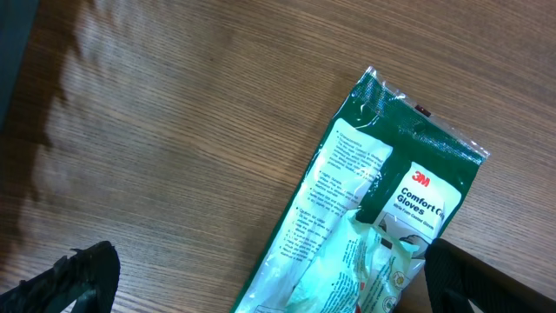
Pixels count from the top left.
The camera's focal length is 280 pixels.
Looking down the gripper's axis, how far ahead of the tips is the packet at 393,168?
131 mm
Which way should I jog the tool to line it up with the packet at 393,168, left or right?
right
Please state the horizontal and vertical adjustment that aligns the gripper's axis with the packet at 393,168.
94 mm right, 36 mm down
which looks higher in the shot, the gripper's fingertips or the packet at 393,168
the packet at 393,168
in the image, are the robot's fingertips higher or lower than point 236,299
higher
